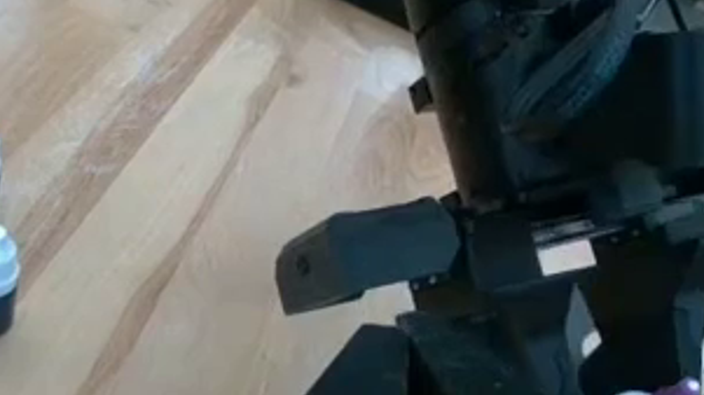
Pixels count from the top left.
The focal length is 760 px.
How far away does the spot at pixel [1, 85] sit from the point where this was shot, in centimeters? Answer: About 38.1 centimeters
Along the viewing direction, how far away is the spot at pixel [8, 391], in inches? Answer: About 10.3 inches
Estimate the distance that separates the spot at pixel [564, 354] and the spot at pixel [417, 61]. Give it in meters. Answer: About 0.404 meters
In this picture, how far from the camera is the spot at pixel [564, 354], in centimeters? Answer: About 20.9 centimeters
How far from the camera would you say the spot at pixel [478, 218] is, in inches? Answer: About 8.2 inches
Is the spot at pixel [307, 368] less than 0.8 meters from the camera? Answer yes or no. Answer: Yes
